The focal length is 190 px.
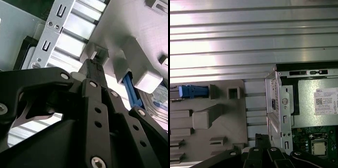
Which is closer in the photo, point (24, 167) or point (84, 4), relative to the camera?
point (24, 167)

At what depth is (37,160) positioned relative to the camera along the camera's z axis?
0.210 feet

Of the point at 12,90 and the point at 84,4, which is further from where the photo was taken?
the point at 84,4

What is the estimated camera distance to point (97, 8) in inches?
13.20

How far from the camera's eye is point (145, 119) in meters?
0.115

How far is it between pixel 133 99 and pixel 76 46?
152mm

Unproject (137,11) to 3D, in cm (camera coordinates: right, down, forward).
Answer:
(9.3, -12.5, 33.3)

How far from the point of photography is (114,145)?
0.089 meters

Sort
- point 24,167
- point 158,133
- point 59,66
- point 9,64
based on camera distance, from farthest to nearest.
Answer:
1. point 59,66
2. point 9,64
3. point 158,133
4. point 24,167

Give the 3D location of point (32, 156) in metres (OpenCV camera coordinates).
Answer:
(-0.018, 0.025, 0.064)

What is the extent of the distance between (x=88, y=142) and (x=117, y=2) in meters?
0.305

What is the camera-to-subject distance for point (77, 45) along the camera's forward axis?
371 mm

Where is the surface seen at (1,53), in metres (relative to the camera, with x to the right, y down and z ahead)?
(-0.093, -0.034, 0.211)

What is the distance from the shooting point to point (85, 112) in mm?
90

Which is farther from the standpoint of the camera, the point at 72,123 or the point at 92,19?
the point at 92,19

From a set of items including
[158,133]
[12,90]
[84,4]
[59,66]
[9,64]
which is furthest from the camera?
[59,66]

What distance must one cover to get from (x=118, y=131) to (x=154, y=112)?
0.192 meters

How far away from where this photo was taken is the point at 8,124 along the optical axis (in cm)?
7.1

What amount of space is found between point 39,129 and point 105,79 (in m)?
0.388

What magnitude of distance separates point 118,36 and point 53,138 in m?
0.311

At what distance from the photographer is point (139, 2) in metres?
0.325

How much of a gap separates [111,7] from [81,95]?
0.867 feet

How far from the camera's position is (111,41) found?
362 millimetres
